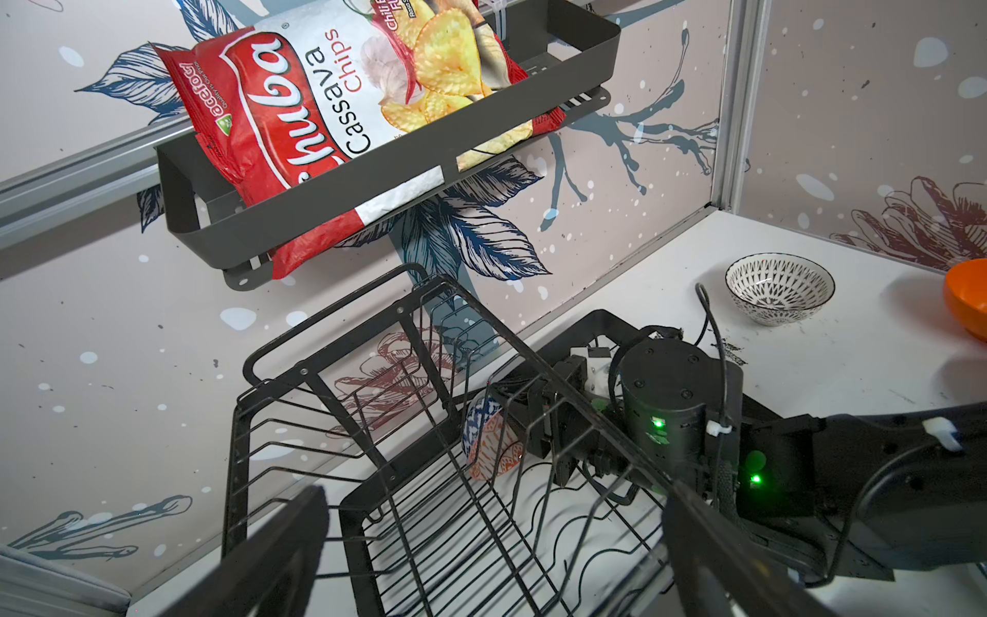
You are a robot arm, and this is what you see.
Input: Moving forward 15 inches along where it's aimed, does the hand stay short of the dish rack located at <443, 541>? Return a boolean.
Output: false
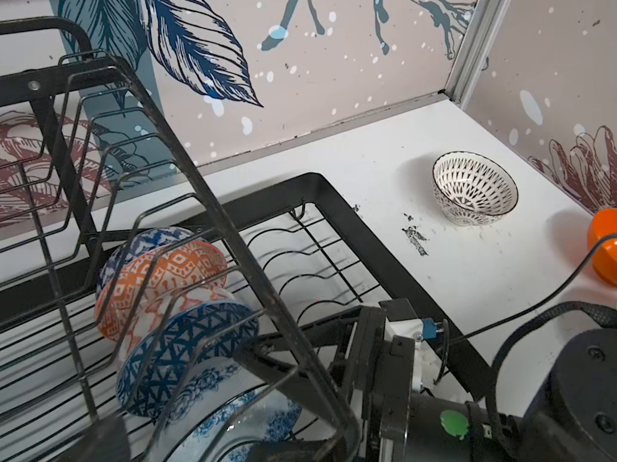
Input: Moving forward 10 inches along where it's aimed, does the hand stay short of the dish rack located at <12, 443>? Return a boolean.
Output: false
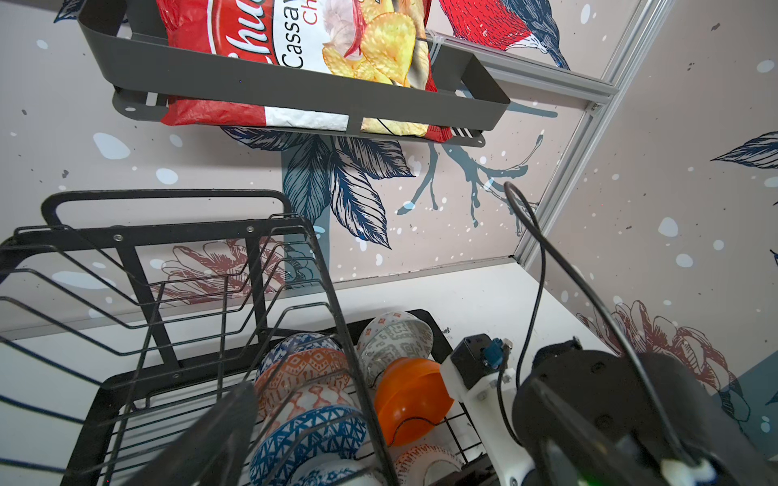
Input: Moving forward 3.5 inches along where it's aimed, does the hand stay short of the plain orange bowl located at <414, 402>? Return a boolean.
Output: true
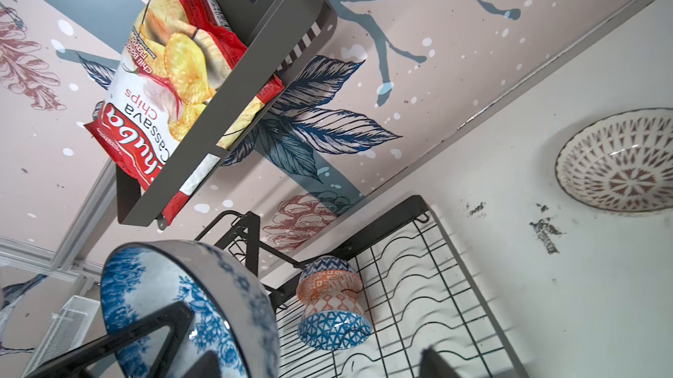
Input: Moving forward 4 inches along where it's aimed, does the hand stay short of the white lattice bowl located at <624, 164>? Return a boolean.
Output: true
